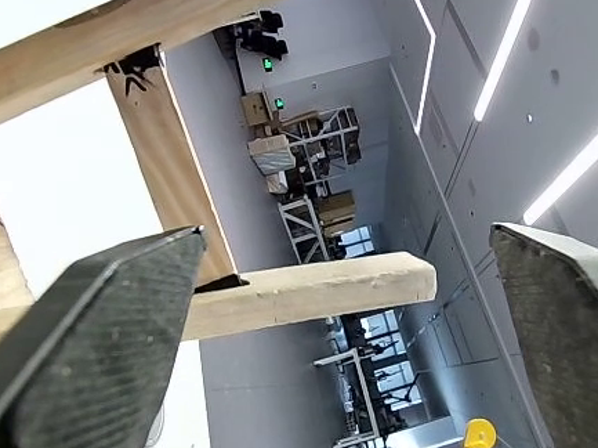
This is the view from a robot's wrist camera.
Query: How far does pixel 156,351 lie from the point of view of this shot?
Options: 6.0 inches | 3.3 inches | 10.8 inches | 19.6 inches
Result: 3.3 inches
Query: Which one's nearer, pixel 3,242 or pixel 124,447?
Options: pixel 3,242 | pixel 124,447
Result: pixel 124,447
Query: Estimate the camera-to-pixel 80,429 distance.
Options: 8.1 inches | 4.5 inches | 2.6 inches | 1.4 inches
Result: 2.6 inches
